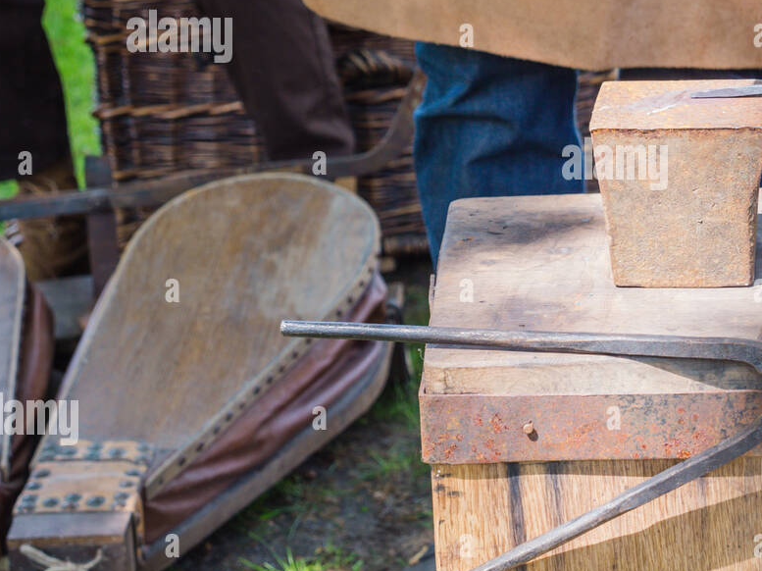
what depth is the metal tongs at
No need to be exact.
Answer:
I'd say 1.4 m.
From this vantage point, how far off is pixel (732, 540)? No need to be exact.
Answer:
Pixel (732, 540) sits about 1.5 m away.
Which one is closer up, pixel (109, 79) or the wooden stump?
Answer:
The wooden stump is nearer.
